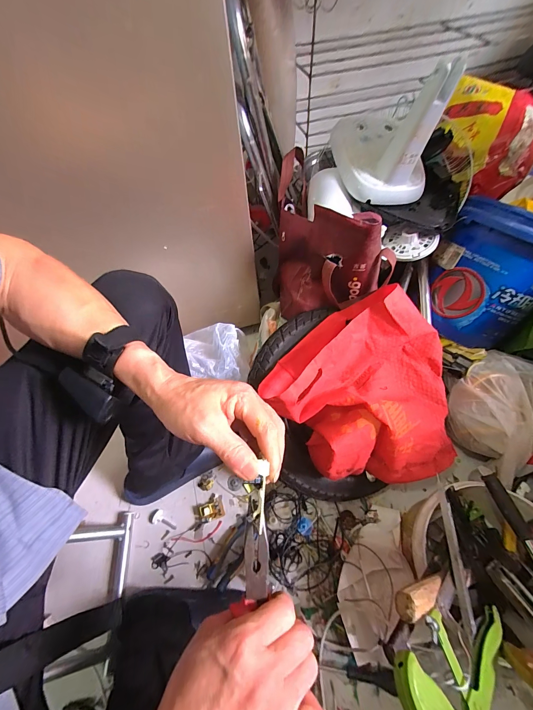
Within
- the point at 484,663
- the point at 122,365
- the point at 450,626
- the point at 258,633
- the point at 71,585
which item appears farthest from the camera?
the point at 71,585

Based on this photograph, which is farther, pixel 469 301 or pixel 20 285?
pixel 469 301

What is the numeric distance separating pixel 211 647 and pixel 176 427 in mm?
172

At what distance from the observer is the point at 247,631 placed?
0.755 ft

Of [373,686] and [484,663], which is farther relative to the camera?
[373,686]

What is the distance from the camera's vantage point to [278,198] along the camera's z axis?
64.4cm

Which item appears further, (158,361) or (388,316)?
(388,316)

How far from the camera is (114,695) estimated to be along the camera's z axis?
15.40 inches

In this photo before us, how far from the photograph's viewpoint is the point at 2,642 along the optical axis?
10.67 inches

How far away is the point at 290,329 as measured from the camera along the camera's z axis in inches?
22.68

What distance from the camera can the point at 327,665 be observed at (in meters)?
0.506

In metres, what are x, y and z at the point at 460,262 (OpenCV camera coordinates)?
(0.410, -0.195, 0.611)

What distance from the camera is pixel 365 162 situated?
601 mm

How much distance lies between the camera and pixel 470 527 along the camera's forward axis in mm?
479

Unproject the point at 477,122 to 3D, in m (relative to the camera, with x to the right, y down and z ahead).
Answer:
(0.583, -0.645, 0.801)

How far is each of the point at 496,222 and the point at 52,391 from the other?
31.01 inches

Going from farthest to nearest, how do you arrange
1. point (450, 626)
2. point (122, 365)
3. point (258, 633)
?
point (450, 626), point (122, 365), point (258, 633)

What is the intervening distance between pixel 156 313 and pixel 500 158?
90.2 centimetres

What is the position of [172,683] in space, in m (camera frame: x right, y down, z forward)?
(-0.074, 0.258, 0.227)

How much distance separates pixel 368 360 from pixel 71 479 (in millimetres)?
483

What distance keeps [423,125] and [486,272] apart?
0.988 ft

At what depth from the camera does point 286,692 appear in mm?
219

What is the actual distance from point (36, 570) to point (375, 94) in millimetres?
1494
